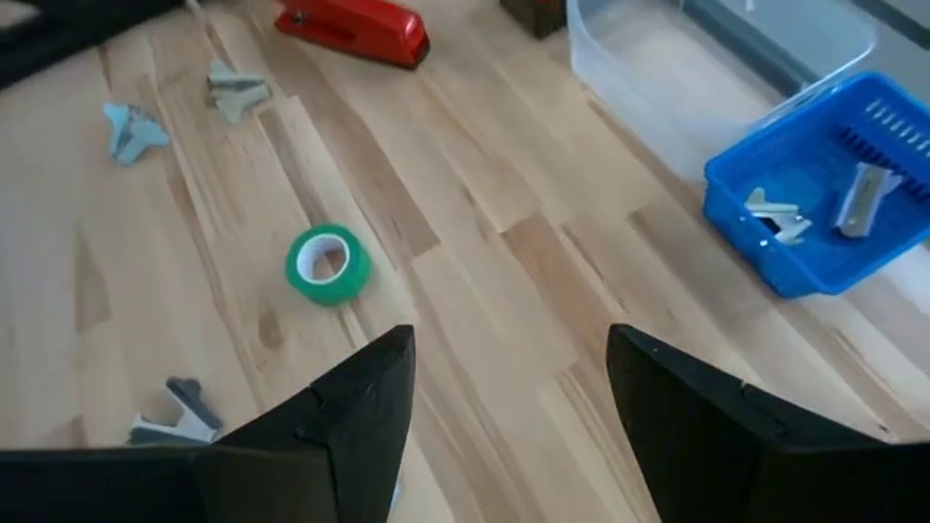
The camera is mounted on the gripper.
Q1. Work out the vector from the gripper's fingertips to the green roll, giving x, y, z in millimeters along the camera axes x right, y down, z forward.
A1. (-129, -37, 270)

